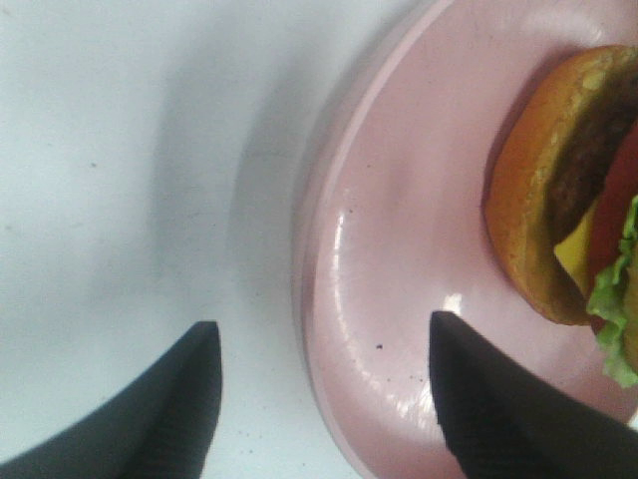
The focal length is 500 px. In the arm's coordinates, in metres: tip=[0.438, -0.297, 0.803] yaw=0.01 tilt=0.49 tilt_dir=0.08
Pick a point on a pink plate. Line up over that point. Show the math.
Pink plate: pixel (393, 248)
Spot straight below the gripper: (246, 276)
Gap right in the image ≈ 0.054 m
Gap up in the image ≈ 0.000 m
Image right, in the arm's axes = (cos(yaw), sin(yaw)) = (cos(0.01), sin(0.01)) = (1.000, 0.010)
Image up, in the arm's axes = (-sin(yaw), cos(yaw)) = (-0.010, 1.000)
Move = gap right × image right + gap up × image up = 0.054 × (1.000, 0.010) + 0.000 × (-0.010, 1.000) = (0.054, 0.001) m
New position = tip + move = (0.438, -0.297) + (0.054, 0.001) = (0.492, -0.296) m
Distance to move = √(0.054² + 0.001²) = 0.054 m
Already lined up (within 0.02 m)? 0.054 ≥ 0.02, so no
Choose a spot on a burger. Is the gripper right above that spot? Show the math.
Burger: pixel (561, 204)
Spot straight below the gripper: (246, 276)
Gap right in the image ≈ 0.097 m
Gap up in the image ≈ 0.021 m
Image right, in the arm's axes = (cos(yaw), sin(yaw)) = (cos(0.01), sin(0.01)) = (1.000, 0.010)
Image up, in the arm's axes = (-sin(yaw), cos(yaw)) = (-0.010, 1.000)
Move = gap right × image right + gap up × image up = 0.097 × (1.000, 0.010) + 0.021 × (-0.010, 1.000) = (0.097, 0.022) m
New position = tip + move = (0.438, -0.297) + (0.097, 0.022) = (0.535, -0.275) m
Distance to move = √(0.097² + 0.022²) = 0.099 m
Lined up (within 0.02 m)? 0.099 ≥ 0.02, so no
